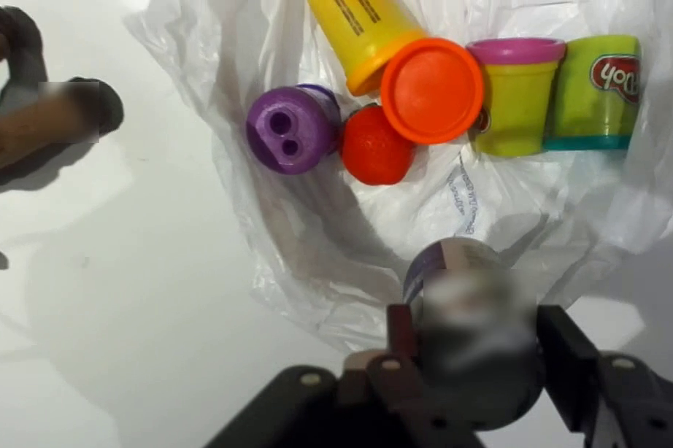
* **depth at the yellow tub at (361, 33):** 269 millimetres
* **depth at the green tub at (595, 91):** 267 millimetres
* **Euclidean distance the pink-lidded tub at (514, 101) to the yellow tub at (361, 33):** 84 millimetres
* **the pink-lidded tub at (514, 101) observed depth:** 272 millimetres
